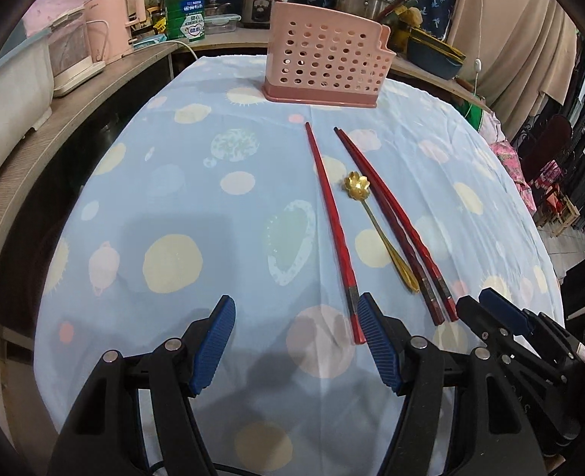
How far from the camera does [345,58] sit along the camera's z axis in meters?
0.241

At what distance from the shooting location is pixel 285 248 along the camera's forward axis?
0.556ft

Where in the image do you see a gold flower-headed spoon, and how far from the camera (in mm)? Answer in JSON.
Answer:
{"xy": [373, 220], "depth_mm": 194}

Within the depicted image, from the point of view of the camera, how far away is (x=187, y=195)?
183 mm

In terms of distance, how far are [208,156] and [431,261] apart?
0.228 meters

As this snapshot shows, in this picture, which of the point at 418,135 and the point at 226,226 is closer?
the point at 226,226

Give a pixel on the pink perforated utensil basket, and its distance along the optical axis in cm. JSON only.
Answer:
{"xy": [327, 60], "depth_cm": 24.0}

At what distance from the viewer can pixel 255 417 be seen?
0.107 meters

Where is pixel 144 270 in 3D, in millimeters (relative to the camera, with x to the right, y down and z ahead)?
(-107, 24, 144)

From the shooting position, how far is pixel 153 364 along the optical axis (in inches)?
2.37

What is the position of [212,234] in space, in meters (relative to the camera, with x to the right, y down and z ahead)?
(-0.059, -0.003, 0.167)

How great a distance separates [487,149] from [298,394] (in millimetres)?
554

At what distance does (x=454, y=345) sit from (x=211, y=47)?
779mm

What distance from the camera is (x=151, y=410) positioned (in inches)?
3.77

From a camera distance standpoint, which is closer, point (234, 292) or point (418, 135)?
point (234, 292)

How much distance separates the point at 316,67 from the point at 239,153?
16.8cm

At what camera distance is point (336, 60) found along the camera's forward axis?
241mm

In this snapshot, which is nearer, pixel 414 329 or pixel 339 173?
pixel 414 329

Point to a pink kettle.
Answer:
[112,30]

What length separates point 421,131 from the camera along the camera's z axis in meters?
0.302

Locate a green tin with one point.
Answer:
[190,21]
